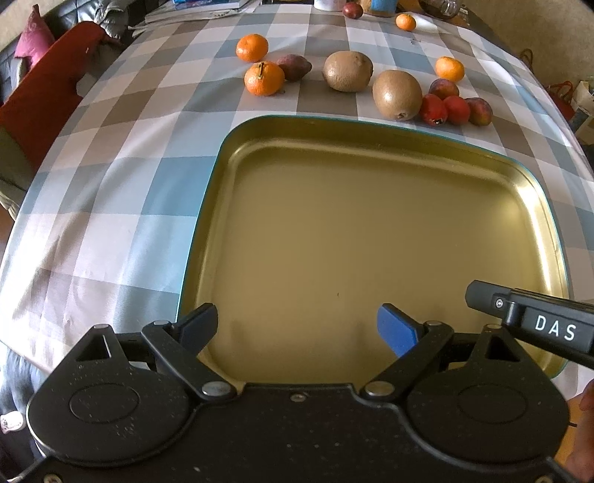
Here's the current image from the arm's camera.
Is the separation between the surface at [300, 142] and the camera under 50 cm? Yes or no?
Yes
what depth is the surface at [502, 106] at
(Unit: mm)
~295 mm
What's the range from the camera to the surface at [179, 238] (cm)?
~20.5 cm
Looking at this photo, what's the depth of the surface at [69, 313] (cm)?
~17.6 cm
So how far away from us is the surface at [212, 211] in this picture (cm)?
~20.2 cm
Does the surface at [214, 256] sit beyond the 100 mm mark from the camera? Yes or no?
Yes
